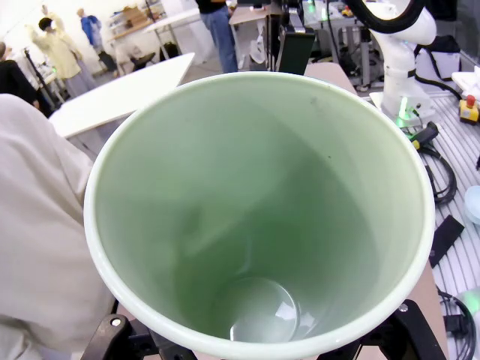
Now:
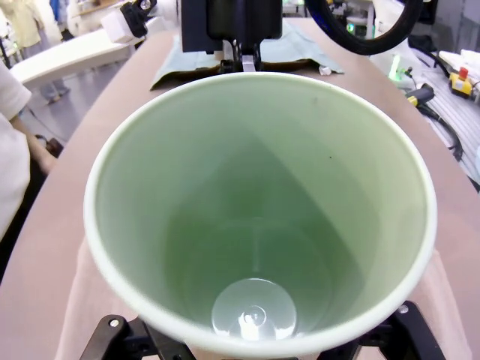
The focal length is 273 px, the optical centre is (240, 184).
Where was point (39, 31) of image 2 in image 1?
[77, 61]
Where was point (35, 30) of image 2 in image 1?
[74, 61]
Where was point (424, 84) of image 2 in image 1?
[429, 122]
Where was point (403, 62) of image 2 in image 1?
[411, 101]
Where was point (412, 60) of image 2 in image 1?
[421, 96]
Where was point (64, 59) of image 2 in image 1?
[114, 109]
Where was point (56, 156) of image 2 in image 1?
hidden
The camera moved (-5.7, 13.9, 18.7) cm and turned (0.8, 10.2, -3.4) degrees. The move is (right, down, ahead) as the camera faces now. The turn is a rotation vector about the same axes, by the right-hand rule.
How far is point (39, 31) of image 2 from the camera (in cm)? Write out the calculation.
Same point in image 1: (77, 61)
Lens distortion: too large to triangulate
Depth by eye ≈ 198.0 cm
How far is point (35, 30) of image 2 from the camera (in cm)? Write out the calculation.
Same point in image 1: (74, 61)
Lens distortion: too large to triangulate
Depth by eye ≈ 188.9 cm
